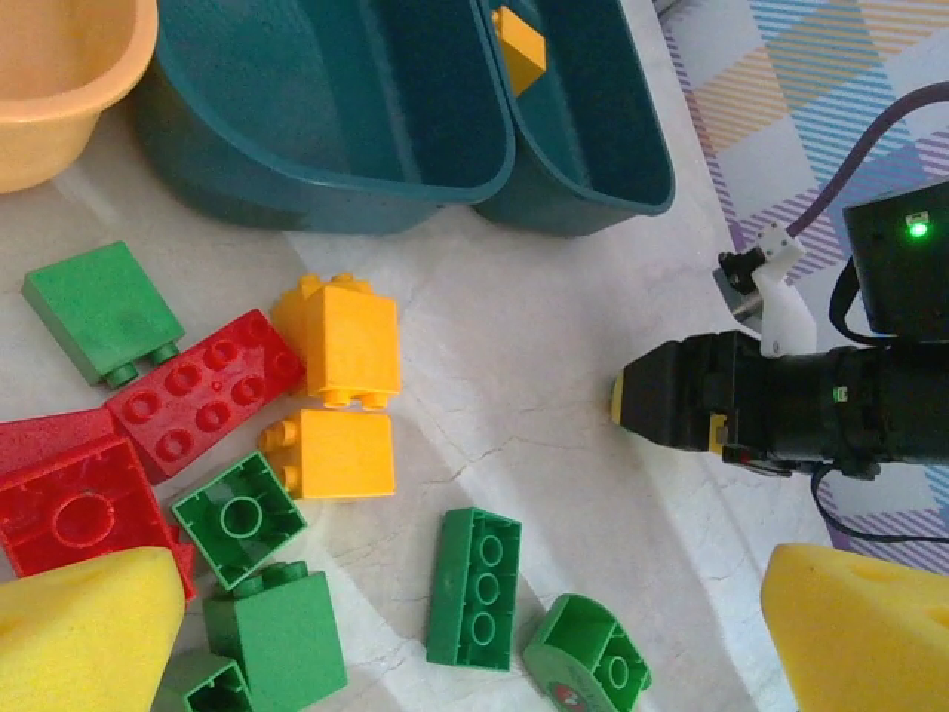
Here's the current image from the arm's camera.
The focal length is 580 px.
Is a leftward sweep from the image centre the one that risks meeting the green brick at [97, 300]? yes
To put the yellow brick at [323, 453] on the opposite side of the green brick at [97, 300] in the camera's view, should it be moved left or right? left
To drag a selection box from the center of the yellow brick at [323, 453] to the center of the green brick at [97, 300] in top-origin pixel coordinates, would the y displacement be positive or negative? negative
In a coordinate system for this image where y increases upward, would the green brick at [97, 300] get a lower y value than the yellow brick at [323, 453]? no
